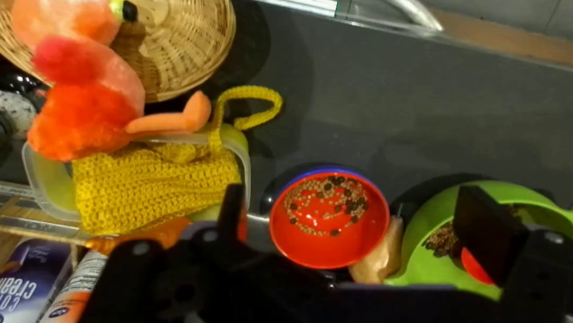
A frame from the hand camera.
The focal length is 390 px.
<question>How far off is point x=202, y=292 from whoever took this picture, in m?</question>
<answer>approximately 0.115 metres</answer>
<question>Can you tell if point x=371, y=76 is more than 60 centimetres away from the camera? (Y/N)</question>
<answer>N</answer>
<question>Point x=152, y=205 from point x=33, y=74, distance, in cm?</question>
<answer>approximately 17.9 centimetres</answer>
